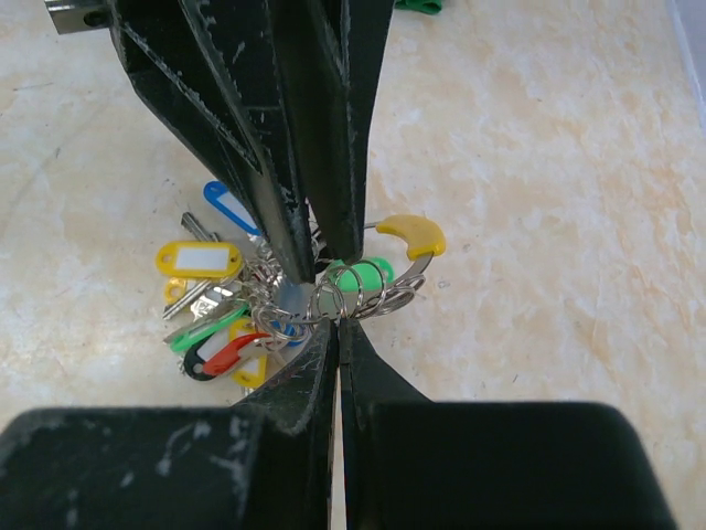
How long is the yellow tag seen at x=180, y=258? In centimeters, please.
~5 cm
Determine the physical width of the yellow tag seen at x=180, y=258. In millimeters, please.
~19 mm
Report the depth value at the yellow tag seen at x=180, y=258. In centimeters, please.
~23 cm
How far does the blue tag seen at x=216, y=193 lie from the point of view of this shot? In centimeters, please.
~26 cm
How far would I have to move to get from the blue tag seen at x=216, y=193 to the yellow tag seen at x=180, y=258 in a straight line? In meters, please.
~0.05 m
